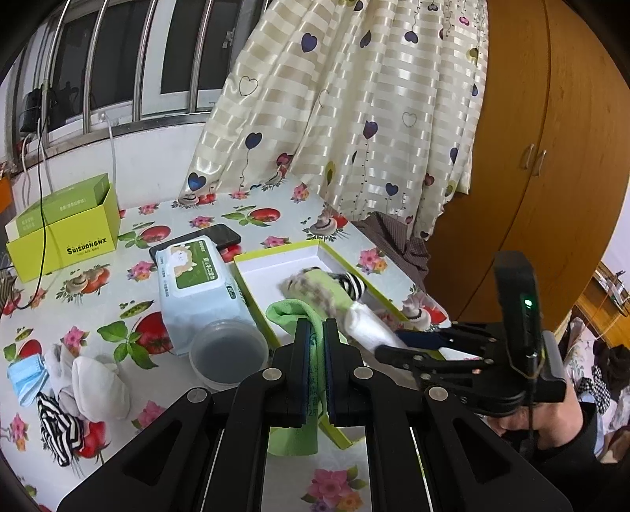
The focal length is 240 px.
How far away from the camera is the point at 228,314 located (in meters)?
0.23

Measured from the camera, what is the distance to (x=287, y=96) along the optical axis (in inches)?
17.64

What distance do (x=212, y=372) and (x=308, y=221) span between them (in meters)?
0.39

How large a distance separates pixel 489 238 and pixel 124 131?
3.976 feet

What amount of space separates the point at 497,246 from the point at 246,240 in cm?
90.2

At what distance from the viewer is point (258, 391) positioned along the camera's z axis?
0.229 ft

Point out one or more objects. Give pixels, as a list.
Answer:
- green cloth (303, 315)

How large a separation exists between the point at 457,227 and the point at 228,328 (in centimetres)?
97.5

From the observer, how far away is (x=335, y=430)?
0.17 meters

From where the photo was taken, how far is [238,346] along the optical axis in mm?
199

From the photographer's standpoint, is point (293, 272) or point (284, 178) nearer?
point (293, 272)

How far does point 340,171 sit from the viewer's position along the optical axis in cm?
64.1

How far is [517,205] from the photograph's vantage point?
0.64m

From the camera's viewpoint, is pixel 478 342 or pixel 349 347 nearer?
pixel 349 347

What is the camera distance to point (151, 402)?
0.574ft

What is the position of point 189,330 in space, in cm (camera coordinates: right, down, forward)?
(-12.3, 6.6, 21.3)

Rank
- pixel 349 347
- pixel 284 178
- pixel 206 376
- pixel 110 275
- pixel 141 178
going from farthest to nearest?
pixel 284 178, pixel 141 178, pixel 110 275, pixel 206 376, pixel 349 347

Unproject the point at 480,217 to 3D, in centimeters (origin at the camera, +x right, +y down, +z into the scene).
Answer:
(66.4, -18.5, 78.3)
